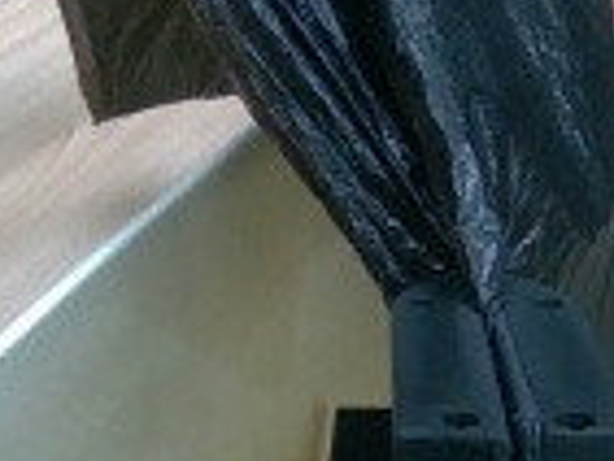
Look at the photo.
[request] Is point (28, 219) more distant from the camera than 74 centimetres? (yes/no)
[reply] No.
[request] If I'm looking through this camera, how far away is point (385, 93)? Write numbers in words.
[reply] Twelve centimetres.
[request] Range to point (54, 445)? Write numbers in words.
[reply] Sixteen centimetres.
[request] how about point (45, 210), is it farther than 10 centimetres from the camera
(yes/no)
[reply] Yes.
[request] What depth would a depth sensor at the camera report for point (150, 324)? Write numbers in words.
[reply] Seventeen centimetres.
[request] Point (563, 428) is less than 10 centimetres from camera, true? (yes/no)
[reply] Yes.
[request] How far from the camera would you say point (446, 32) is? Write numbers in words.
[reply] Twelve centimetres.
